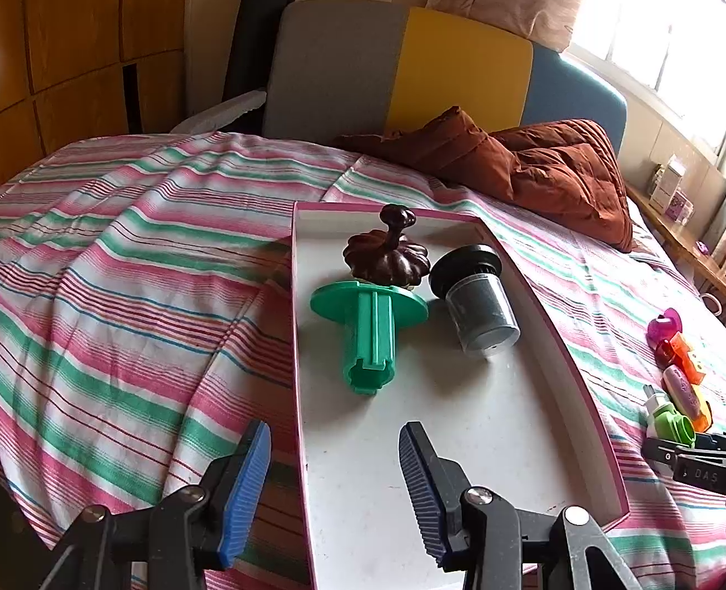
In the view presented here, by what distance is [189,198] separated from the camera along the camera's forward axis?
342 mm

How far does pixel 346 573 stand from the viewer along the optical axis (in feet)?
0.392

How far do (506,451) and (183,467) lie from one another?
0.185 metres

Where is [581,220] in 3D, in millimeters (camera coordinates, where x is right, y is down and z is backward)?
(349, -129, -458)

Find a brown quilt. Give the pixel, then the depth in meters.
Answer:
(531,167), 0.459 meters

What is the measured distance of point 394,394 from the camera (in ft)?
0.653

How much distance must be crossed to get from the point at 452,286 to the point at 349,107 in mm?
863

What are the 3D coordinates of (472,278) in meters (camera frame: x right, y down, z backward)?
(0.075, -0.012, -0.226)

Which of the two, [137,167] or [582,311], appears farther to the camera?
[137,167]

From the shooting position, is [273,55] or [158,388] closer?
[158,388]

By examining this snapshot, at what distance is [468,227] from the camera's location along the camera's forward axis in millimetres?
331

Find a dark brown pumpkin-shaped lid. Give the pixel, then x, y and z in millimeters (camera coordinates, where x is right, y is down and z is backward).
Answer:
(385, 257), at (16, -27, -238)

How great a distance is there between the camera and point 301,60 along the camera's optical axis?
0.835 metres

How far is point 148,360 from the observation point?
0.189 meters

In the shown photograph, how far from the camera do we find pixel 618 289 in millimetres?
384

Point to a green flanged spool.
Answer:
(369, 334)

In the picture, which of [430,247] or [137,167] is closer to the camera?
[430,247]

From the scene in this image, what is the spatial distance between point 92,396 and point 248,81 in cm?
110.6

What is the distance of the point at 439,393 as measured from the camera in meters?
0.205

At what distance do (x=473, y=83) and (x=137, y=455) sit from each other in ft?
3.460

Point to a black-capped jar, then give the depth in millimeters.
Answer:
[480,300], 219 millimeters
